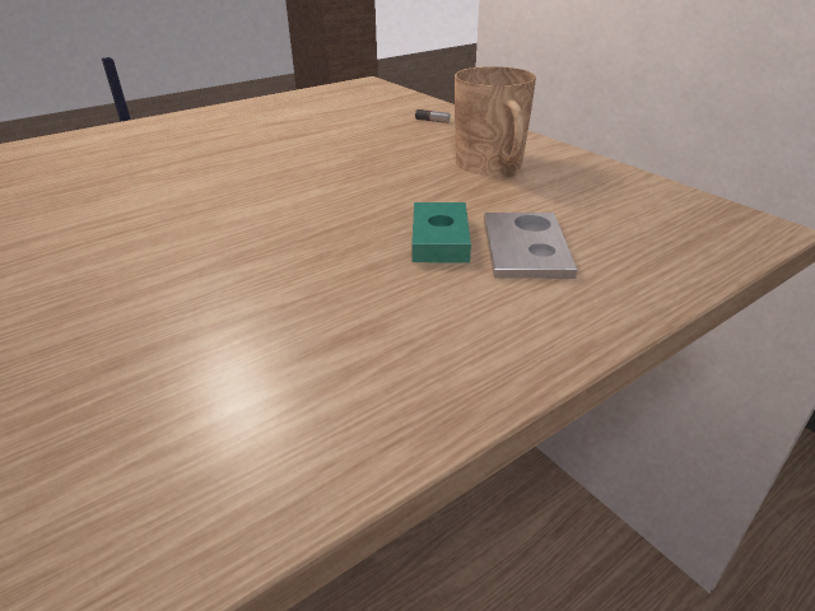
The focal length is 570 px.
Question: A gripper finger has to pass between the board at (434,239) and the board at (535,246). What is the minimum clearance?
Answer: 1.9 cm

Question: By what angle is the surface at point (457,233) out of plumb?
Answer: 90 degrees

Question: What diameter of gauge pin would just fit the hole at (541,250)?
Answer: 2.3 cm

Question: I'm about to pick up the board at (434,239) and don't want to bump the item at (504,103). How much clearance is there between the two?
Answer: 9.5 cm

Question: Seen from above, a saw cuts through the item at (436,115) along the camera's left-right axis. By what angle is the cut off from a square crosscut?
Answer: 66 degrees

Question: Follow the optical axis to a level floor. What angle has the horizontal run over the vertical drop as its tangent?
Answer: 55 degrees

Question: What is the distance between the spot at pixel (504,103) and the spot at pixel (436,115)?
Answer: 22.5 cm

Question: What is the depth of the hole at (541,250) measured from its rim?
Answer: 0.5 cm

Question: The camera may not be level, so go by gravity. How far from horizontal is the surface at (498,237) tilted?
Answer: 0 degrees

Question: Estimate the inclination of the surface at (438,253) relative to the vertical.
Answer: 0 degrees

